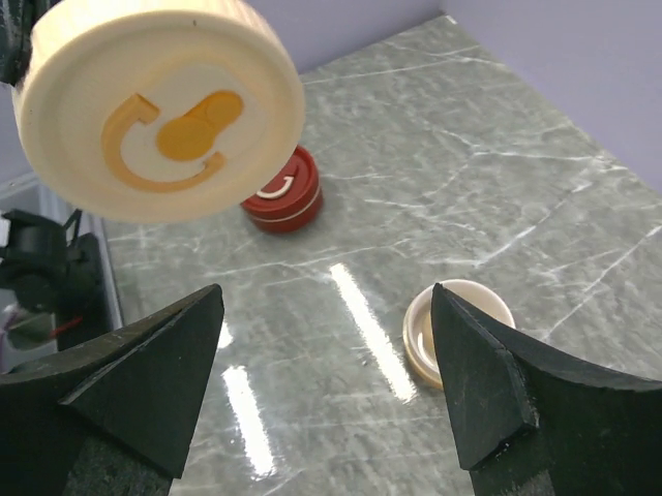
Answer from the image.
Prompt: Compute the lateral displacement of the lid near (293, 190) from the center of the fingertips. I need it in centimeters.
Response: left: 5.6

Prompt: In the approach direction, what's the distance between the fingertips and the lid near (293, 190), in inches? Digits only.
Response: 12.4

